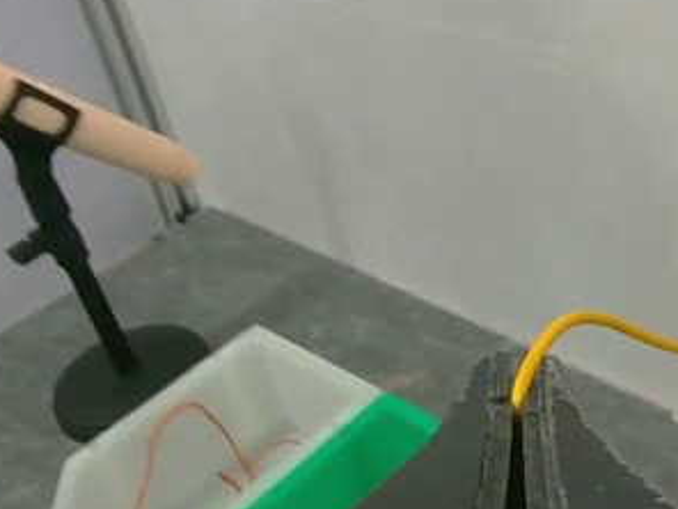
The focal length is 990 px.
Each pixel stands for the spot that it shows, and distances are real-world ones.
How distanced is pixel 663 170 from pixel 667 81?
0.180 feet

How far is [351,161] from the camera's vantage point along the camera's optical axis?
76.4 cm

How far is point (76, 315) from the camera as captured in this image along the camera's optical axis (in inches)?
34.29

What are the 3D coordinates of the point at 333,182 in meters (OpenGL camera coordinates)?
(-0.001, 0.057, -0.798)

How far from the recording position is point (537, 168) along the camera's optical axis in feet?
1.990

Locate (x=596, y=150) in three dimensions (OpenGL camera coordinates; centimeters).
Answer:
(15.0, 6.1, -55.9)

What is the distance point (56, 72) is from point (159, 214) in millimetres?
169

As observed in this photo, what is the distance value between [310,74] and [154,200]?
311 millimetres

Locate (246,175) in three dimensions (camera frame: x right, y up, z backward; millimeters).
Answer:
(-77, 70, -904)

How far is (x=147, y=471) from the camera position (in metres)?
0.624

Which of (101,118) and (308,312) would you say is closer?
(101,118)

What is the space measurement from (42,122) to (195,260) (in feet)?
0.901

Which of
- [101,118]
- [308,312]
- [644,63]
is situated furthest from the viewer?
[308,312]

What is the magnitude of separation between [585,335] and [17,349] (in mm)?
461

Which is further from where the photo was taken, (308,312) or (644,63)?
(308,312)

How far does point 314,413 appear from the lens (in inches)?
25.25

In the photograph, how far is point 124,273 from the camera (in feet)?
2.985

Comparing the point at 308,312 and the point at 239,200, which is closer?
the point at 308,312

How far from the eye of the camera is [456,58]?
614 mm

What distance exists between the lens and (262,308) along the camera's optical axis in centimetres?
81.8

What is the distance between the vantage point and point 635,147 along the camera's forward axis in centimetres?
53.5

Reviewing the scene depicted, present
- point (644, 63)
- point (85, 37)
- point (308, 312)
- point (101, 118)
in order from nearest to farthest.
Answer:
point (644, 63) < point (101, 118) < point (308, 312) < point (85, 37)

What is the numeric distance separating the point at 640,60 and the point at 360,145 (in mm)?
278
